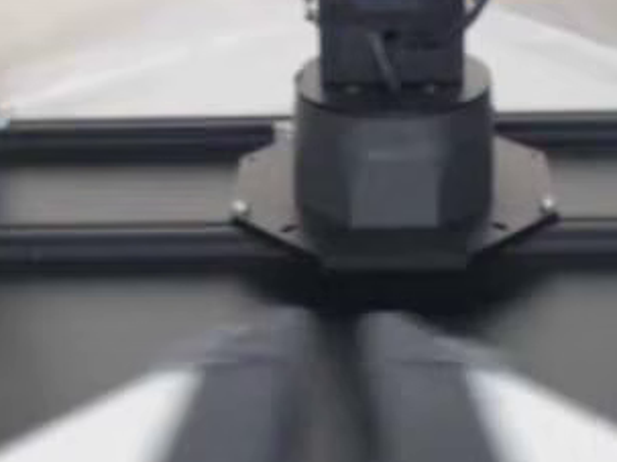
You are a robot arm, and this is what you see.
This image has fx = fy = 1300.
<question>From where this photo was taken, how far away is the spot at pixel x=603, y=326 (m)? Round it. Just the number.</question>
<answer>0.7</answer>
<question>How far does the spot at pixel x=593, y=355 sit from the spot at pixel x=62, y=84 (m)? Round it. Just the number.</question>
<answer>0.6</answer>
<question>If you stretched a string from the spot at pixel x=184, y=137 straight to the spot at pixel x=296, y=49, how long would it be (m)? Round it. Just the number.</question>
<answer>0.2</answer>
